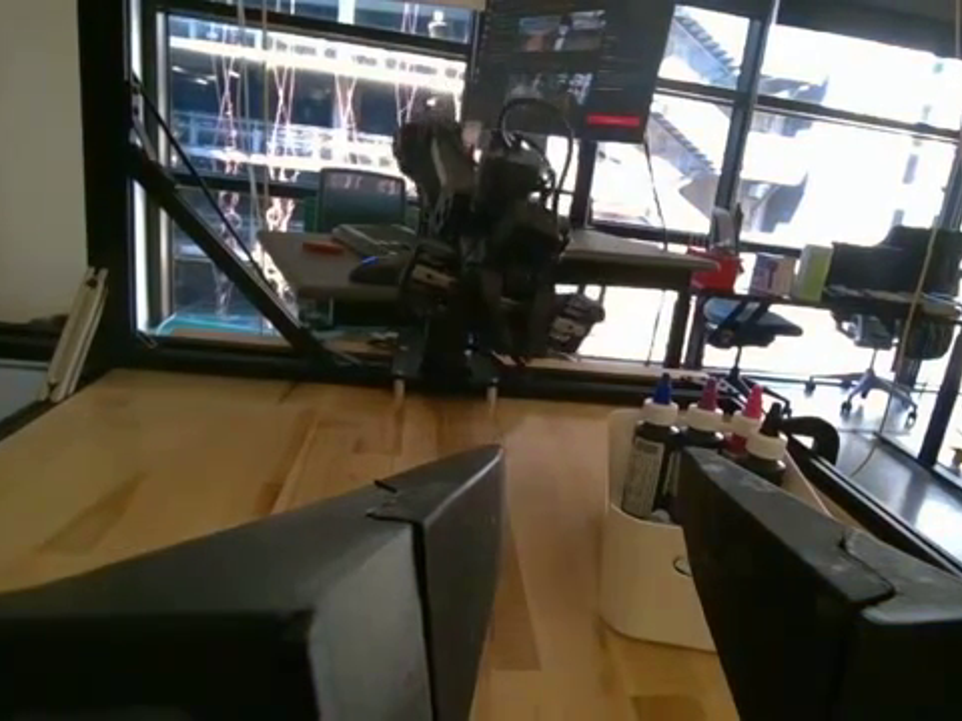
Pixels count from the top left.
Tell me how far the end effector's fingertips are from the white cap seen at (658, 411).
~15.9 inches

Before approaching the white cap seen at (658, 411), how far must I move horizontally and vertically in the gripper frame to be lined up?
right 3.2 inches, then down 6.3 inches

